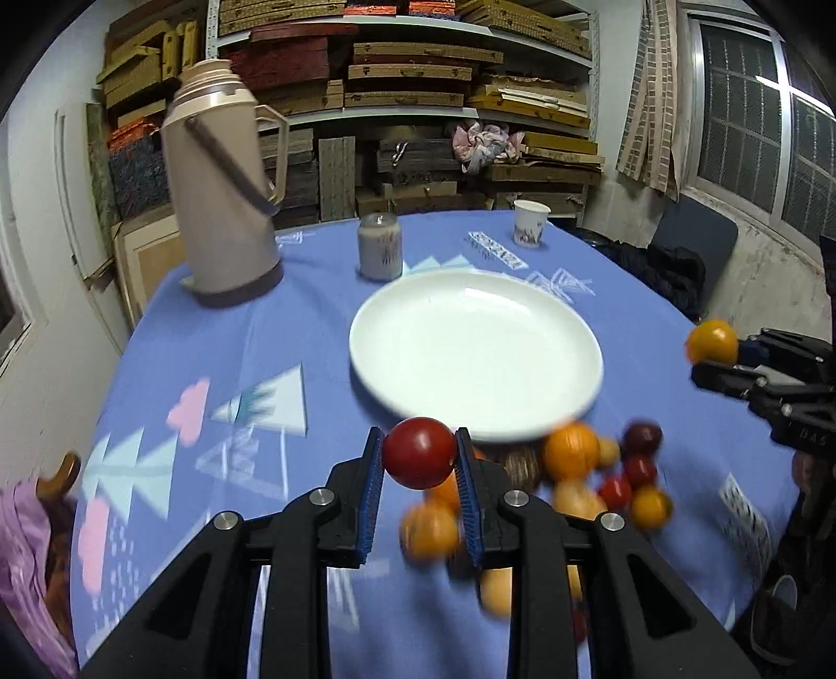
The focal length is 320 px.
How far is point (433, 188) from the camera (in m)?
1.350
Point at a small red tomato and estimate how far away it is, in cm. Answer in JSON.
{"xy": [418, 451], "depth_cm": 10.5}
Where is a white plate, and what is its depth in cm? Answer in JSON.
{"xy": [474, 361], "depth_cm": 32.3}
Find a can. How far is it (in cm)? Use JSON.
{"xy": [379, 251], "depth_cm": 43.2}
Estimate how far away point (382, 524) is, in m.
0.203
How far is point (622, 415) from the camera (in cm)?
27.4
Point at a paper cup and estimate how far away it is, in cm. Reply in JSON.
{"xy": [531, 223], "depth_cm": 54.9}
